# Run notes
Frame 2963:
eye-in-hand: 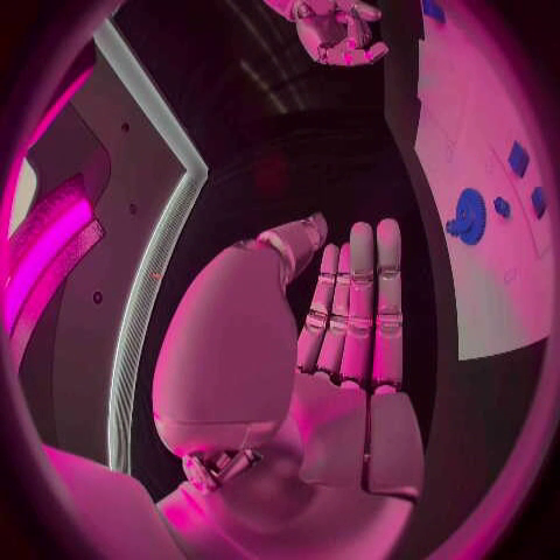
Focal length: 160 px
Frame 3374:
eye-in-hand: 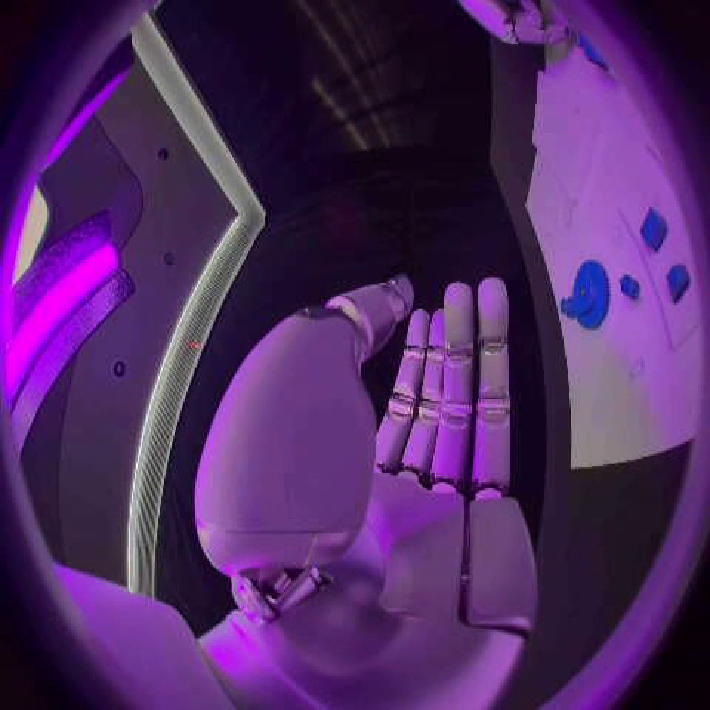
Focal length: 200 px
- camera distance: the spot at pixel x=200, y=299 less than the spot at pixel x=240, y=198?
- Yes.
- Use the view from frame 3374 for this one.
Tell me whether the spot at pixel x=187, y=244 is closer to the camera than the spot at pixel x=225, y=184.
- Yes.
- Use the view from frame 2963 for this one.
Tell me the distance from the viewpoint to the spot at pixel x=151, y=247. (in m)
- 1.24 metres.
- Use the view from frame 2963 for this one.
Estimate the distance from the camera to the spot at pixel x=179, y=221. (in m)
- 1.42 metres.
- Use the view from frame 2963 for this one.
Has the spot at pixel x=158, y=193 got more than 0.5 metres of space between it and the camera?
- Yes.
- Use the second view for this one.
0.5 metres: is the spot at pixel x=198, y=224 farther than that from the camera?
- Yes.
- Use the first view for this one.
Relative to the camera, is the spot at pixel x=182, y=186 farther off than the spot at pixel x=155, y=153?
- Yes.
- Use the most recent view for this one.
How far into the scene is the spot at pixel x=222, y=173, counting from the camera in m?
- 1.24 metres.
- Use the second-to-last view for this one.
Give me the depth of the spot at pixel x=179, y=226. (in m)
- 1.41 metres.
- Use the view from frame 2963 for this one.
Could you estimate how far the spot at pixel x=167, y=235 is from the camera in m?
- 1.34 metres.
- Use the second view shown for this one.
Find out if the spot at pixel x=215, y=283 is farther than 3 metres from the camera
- No.
